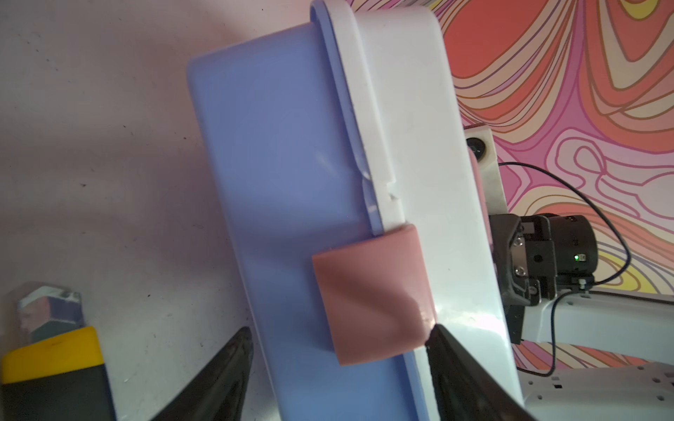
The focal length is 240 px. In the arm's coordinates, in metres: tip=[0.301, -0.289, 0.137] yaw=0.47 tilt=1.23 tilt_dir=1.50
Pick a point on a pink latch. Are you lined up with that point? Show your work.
Pink latch: pixel (368, 302)
Going straight down, the gripper lands at: (337, 342)
Error right in the image ≈ 0.000 m
Error up in the image ≈ 0.013 m
Image right, in the arm's axes = (cos(yaw), sin(yaw)) = (cos(0.47), sin(0.47)) = (0.892, 0.453)
Image up, in the arm's axes = (-sin(yaw), cos(yaw)) = (-0.453, 0.892)
Move = error right * image right + error up * image up = 0.000 * (0.892, 0.453) + 0.013 * (-0.453, 0.892) = (-0.006, 0.012) m
New position = tip + move = (0.301, -0.289) + (-0.006, 0.012) = (0.295, -0.277) m
Distance to move = sqrt((-0.006)^2 + 0.012^2) = 0.013 m
Lined up (within 0.02 m)? 0.013 < 0.02, so yes
